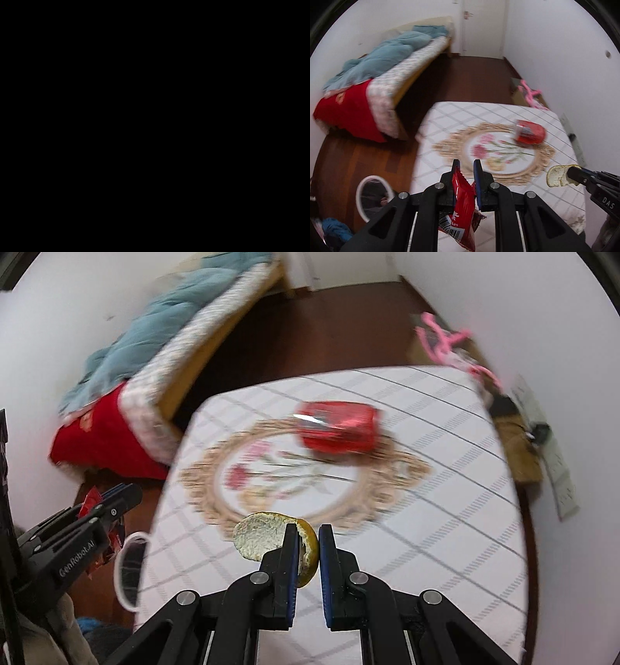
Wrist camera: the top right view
> How far apart are the blue blanket @ (388,52) and the red snack wrapper @ (464,209) in real space, point to point, in centimeters?
Roughly 100.5 centimetres.
> Determine the distance from the red soda can @ (530,131) to the spot at pixel (441,123). In centimeters, please.
Roughly 28.6 centimetres.
> What's the distance to the red snack wrapper @ (464,209) from the camera position, in centimeters?
Roughly 6.0 centimetres.
> Could you estimate how far the flowered tablecloth @ (504,120) is from the camera, in centimeters?
Roughly 41.5 centimetres.
> How far does the camera sit from the red soda can @ (530,131), in centimeters?
Roughly 31.7 centimetres.
> Estimate depth: the blue blanket @ (388,52). In centimeters, please.
Roughly 58.9 centimetres.
> Determine whether the spot at pixel (462,200) or the pink toy @ (529,93) is closer to the camera.
The spot at pixel (462,200).
